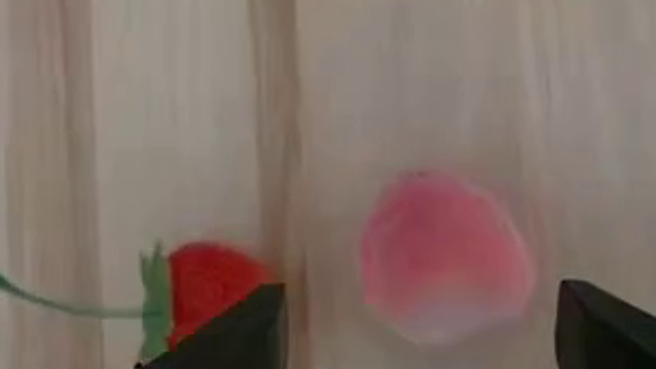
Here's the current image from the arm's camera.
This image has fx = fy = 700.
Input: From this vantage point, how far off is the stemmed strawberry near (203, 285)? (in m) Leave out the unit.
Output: 0.142
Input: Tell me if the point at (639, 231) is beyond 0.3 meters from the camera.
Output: no
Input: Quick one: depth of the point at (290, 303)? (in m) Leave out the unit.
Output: 0.153
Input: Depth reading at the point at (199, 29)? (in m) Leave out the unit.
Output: 0.158
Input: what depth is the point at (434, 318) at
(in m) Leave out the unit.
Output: 0.138
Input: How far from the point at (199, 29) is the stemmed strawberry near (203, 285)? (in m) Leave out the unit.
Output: 0.058
